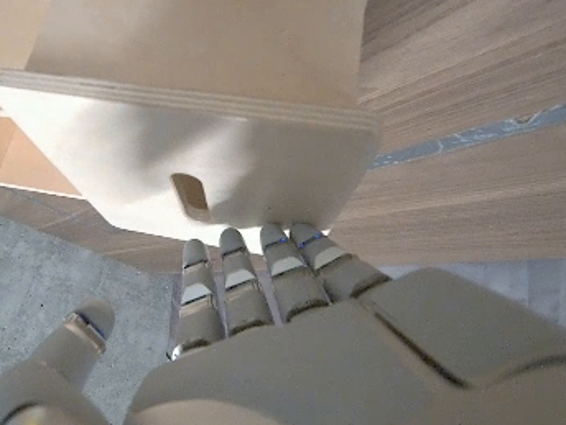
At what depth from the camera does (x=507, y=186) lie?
35.2 centimetres

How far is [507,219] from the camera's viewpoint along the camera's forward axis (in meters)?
0.401

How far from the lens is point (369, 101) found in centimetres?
27.3

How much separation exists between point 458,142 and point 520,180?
72mm

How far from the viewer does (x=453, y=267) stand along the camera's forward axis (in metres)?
0.525

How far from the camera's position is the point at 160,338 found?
2.909 ft

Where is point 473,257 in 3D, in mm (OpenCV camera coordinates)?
(213, 51, 489)

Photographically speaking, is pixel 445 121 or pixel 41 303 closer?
pixel 445 121

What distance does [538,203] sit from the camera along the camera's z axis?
1.208 feet

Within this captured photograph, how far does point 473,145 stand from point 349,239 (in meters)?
0.208

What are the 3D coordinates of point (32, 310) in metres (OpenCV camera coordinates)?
(-0.547, 0.196, 0.693)

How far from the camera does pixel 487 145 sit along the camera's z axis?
0.307 m

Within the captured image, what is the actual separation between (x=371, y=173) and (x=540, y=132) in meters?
0.112

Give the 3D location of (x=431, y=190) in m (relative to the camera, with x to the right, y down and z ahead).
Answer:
(0.127, -0.017, 0.369)

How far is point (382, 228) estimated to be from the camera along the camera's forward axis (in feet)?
1.480

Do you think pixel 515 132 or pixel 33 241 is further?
pixel 33 241

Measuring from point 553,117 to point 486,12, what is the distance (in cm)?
9.8

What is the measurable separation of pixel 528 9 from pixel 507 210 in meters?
0.209

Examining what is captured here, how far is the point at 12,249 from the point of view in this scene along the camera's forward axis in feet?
2.275

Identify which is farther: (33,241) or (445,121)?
(33,241)

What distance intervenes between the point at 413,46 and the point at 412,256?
12.83 inches
